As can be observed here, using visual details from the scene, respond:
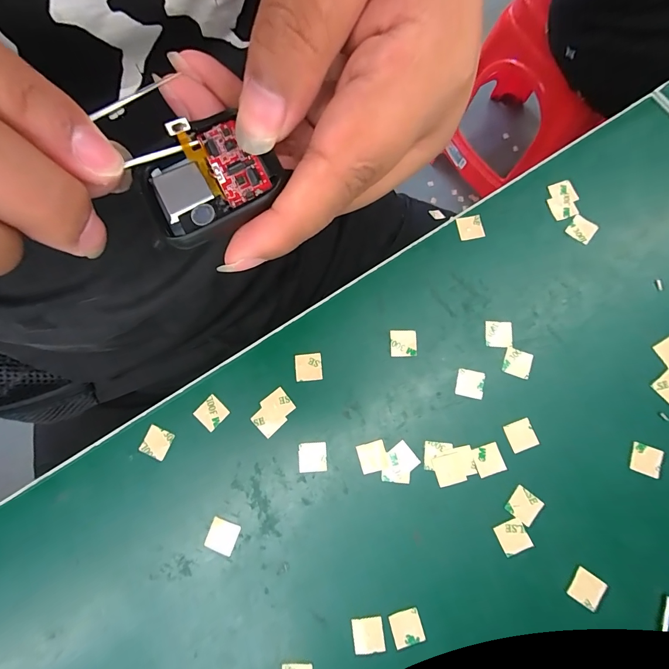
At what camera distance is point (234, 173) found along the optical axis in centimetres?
11.2

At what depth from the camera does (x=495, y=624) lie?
181 mm

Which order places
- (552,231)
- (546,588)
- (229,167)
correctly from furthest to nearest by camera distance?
(552,231)
(546,588)
(229,167)

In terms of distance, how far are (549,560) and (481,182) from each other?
2.980 ft

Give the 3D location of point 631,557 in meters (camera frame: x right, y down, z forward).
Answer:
(0.156, 0.117, 0.186)

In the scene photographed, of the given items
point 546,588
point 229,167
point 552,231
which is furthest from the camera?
point 552,231

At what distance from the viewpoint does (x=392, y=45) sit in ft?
0.303

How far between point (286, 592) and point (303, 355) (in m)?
0.125

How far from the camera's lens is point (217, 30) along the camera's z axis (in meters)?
0.152

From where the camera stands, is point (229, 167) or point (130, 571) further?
point (130, 571)

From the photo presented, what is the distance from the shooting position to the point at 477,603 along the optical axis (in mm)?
183

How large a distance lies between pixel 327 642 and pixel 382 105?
23.4cm

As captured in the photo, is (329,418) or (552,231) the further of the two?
(552,231)

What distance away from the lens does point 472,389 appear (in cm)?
20.5

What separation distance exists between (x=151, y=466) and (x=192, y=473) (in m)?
0.024

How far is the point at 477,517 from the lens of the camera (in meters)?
0.191

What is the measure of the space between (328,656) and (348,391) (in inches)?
5.20

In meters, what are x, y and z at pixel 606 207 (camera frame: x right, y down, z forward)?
(0.172, -0.080, 0.224)

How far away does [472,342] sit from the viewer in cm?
21.0

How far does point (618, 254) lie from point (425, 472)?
0.180 meters

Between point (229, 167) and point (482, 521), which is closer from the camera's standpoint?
point (229, 167)

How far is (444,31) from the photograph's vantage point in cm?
9.2

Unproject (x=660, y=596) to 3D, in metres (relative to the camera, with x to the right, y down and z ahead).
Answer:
(0.166, 0.133, 0.180)
